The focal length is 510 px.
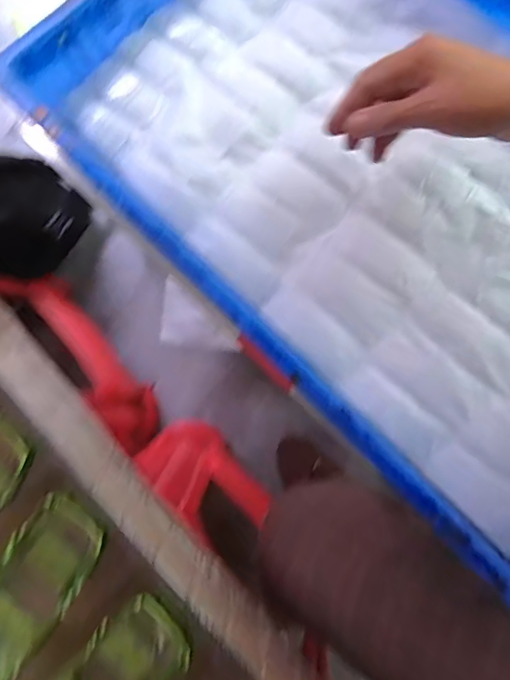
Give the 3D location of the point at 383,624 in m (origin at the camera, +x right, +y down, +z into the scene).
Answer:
(0.091, 0.199, 0.417)

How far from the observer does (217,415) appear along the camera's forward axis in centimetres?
88.8

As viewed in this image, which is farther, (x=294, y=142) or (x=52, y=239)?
(x=52, y=239)

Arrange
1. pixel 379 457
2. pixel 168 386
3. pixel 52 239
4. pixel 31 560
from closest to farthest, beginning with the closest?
pixel 379 457
pixel 31 560
pixel 52 239
pixel 168 386

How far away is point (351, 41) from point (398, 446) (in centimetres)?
34.3

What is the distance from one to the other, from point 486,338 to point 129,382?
1.831ft

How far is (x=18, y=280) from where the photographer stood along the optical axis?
76.3 centimetres

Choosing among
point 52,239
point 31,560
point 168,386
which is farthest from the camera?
point 168,386

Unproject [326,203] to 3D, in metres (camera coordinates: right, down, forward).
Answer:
(0.059, -0.115, 0.411)

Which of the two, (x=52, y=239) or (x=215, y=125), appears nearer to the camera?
(x=215, y=125)

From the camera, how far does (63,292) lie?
0.841m

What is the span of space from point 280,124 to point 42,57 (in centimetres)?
20.8

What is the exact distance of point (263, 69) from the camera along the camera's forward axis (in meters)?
0.418

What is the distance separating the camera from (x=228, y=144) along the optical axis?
41.4 cm

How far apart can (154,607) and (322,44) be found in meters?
0.444

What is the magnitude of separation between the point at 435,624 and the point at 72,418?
0.986 feet

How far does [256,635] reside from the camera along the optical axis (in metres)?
0.373

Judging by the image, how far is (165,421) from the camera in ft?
2.893

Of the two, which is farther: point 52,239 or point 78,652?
point 52,239

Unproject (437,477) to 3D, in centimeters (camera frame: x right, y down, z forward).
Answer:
(12.9, 9.3, 39.4)

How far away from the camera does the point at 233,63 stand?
420 millimetres

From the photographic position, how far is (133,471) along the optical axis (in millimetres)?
414

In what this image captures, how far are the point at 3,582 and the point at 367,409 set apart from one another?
282 mm
